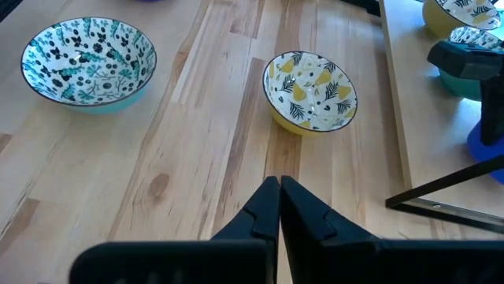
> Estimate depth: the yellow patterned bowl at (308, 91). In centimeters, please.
Approx. 35.8 centimeters.
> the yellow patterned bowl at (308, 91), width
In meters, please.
Approx. 0.104 meters.
